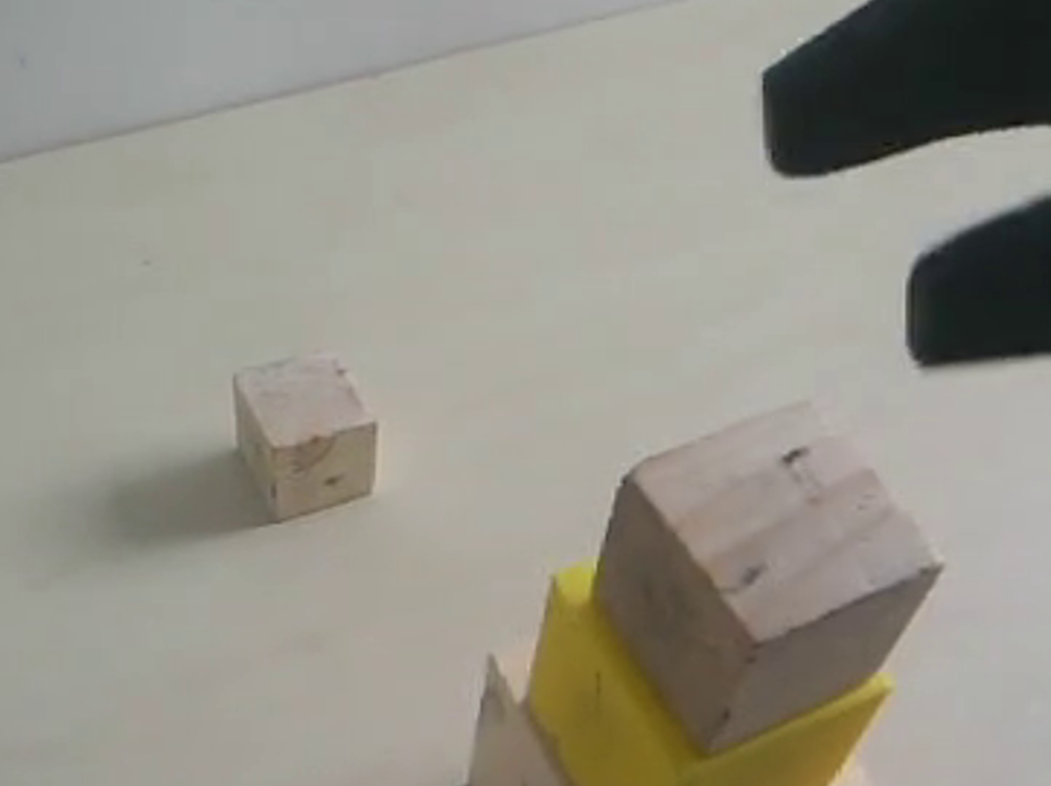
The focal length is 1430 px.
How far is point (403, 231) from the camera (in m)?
0.617
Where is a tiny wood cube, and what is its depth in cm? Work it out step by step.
Location: (304, 435)
Opposite edges: (287, 363), (329, 509)
Span in pixels = sqrt((329 - 287)**2 + (509 - 363)**2) = 152 px
True span ~ 5.4 cm
Distance from the camera = focal length * true span / span in pixels = 1430 * 5.4 / 152 = 50.8 cm
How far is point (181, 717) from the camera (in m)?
0.464
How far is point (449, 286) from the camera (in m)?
0.601
